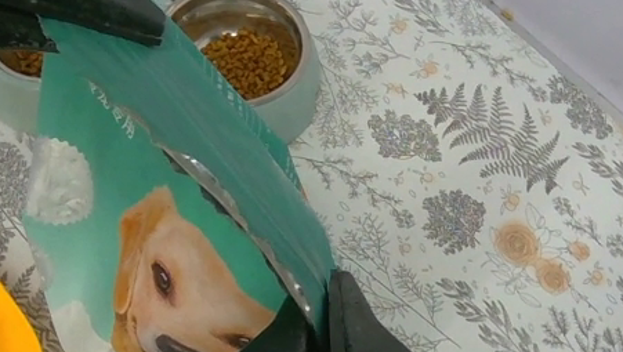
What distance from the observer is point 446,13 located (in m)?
0.634

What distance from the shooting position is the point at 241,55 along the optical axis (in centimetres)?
55.8

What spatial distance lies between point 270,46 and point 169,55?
0.405 metres

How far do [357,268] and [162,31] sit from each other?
1.177ft

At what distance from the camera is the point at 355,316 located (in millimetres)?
109

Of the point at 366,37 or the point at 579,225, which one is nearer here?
the point at 579,225

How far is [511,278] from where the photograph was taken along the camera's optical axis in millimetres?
506

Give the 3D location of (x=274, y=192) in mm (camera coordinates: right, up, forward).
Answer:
(-8, -4, 139)

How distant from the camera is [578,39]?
0.605 m

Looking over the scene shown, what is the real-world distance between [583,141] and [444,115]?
0.140 meters

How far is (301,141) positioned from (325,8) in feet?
0.518

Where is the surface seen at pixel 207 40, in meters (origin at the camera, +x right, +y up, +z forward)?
(-0.095, 0.125, 0.565)

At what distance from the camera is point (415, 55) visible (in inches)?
23.78

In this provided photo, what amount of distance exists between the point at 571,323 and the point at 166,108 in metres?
0.451

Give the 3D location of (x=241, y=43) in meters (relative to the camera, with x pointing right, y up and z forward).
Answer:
(-0.064, 0.122, 0.564)

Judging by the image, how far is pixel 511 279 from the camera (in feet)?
1.657

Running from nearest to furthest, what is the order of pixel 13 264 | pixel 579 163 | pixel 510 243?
pixel 13 264 < pixel 510 243 < pixel 579 163

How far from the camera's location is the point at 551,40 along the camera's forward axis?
62.6 cm

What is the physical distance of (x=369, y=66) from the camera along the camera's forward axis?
0.593m

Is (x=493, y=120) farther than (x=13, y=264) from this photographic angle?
Yes

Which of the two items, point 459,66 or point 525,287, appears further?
point 459,66

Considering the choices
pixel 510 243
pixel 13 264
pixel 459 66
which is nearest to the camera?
pixel 13 264

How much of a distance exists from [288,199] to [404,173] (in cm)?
41.3
